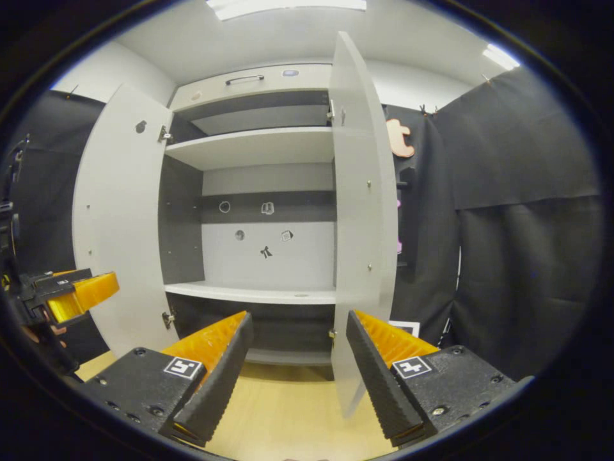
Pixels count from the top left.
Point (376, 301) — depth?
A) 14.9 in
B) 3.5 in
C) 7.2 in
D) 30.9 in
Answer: C) 7.2 in
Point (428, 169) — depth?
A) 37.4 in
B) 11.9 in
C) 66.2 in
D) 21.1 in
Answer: A) 37.4 in
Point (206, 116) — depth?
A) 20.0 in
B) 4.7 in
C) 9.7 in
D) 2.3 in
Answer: A) 20.0 in
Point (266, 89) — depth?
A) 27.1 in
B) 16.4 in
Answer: B) 16.4 in
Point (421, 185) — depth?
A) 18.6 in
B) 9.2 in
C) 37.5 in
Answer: C) 37.5 in
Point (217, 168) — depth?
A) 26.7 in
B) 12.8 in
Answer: A) 26.7 in
